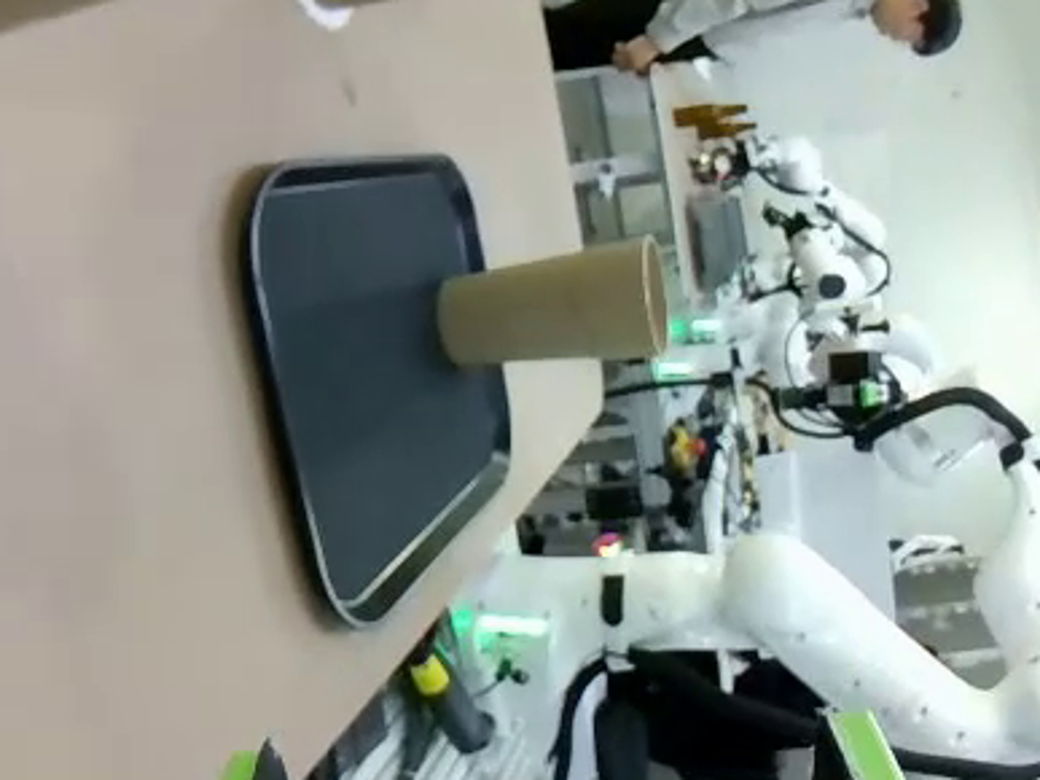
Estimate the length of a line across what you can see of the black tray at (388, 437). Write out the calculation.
Physical size ≈ 26.2 cm
Edges: (344, 162), (416, 578)
Size in the image = √((416 − 344)² + (578 − 162)²) = 422 px
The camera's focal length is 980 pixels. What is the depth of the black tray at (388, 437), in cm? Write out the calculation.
Depth = focal length × physical size ÷ size in the image = 980 × 26.2 ÷ 422 = 60.8 cm
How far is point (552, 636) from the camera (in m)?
1.051
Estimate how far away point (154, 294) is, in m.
0.411
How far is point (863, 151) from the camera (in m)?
4.870
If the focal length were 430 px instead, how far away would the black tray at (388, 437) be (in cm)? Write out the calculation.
Depth = focal length × physical size ÷ size in the image = 430 × 26.2 ÷ 422 = 26.7 cm
